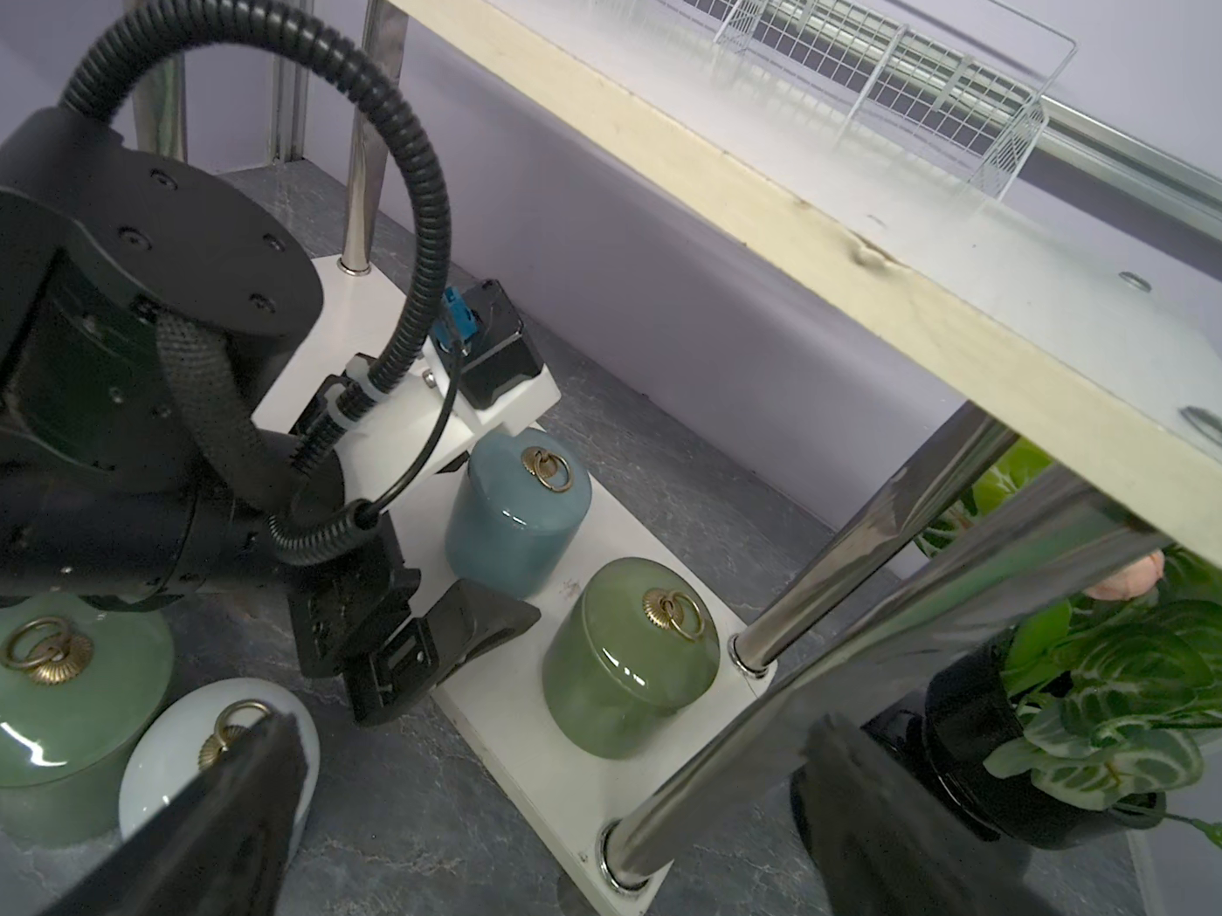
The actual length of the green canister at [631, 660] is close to 10 cm.
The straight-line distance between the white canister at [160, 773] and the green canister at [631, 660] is 20 cm.
